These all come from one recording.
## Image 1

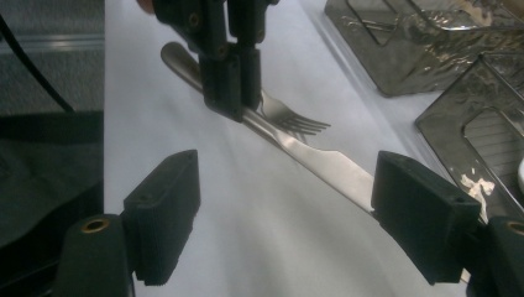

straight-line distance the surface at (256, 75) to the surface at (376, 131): 5.2 inches
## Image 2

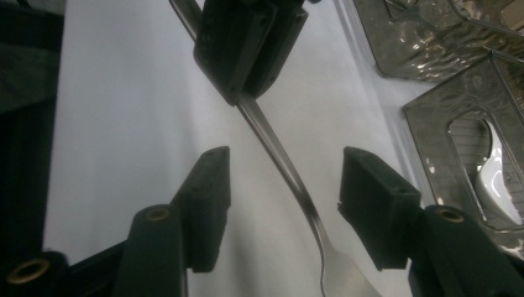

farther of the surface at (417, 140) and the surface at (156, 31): the surface at (417, 140)
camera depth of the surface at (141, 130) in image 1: 7.6 inches
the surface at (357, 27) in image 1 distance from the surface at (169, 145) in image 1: 8.8 inches
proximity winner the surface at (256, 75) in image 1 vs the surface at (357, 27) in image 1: the surface at (256, 75) in image 1
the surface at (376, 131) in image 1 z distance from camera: 9.3 inches
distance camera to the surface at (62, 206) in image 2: 4.7 inches
